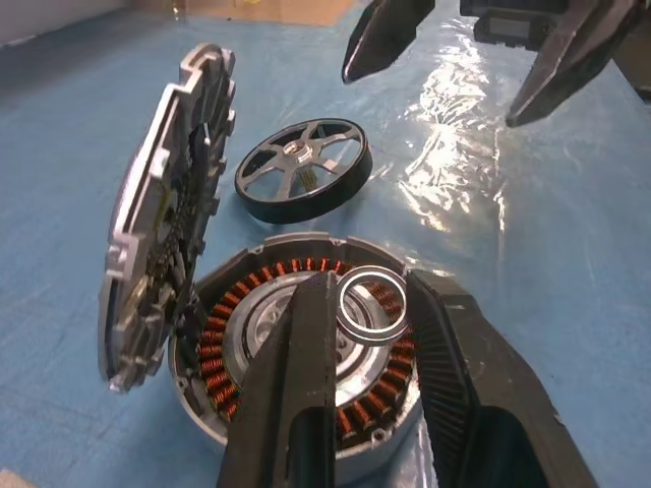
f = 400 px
hey which is further back, the surface at (x=403, y=31) or the flat grey metal spoked rotor located at (x=301, y=169)

The flat grey metal spoked rotor located at (x=301, y=169).

Which one's further back, the surface at (x=4, y=310) or the surface at (x=105, y=73)?

The surface at (x=105, y=73).

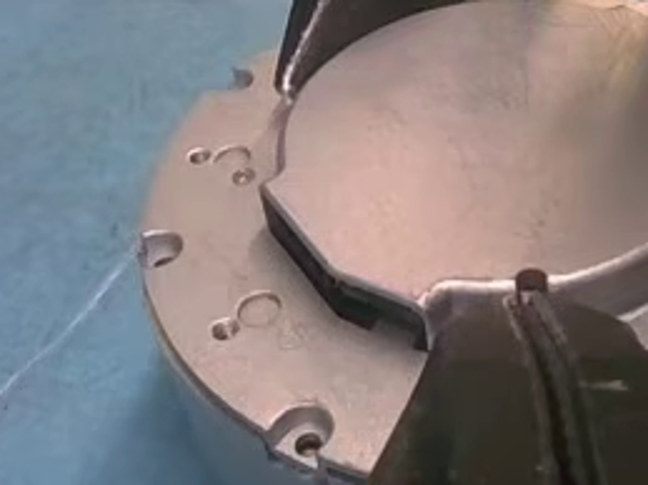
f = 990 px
hey which is further back, the motor housing located at (x=356, y=358) or the surface at (x=28, y=223)

The surface at (x=28, y=223).

Which one's further back, the surface at (x=66, y=13) or the surface at (x=611, y=286)?

The surface at (x=66, y=13).

